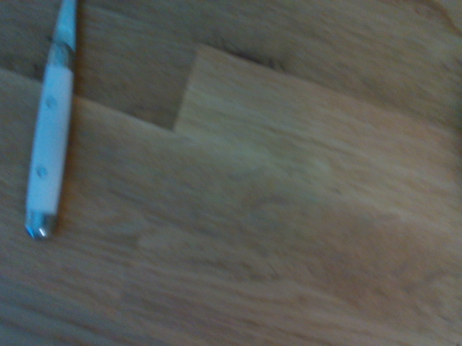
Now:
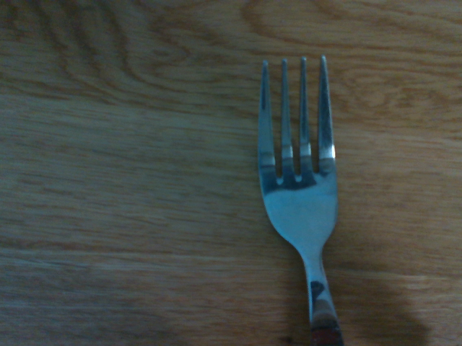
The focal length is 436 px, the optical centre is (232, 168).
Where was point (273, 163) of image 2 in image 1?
out of view
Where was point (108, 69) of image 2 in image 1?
out of view
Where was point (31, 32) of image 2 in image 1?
out of view
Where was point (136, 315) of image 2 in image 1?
out of view
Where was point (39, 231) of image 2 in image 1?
out of view
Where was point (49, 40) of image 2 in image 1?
out of view
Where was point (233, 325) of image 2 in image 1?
[28, 28]
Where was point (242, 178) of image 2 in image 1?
out of view
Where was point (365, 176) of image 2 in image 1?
out of view
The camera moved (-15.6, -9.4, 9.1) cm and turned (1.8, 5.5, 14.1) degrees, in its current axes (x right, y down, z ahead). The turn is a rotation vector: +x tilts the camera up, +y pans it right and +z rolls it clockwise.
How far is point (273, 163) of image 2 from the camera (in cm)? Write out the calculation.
In image 1: out of view, so can't triangulate
Depth by eye ≈ 15.8 cm
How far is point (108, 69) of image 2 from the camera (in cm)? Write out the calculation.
In image 1: out of view, so can't triangulate
Depth by eye ≈ 16.4 cm
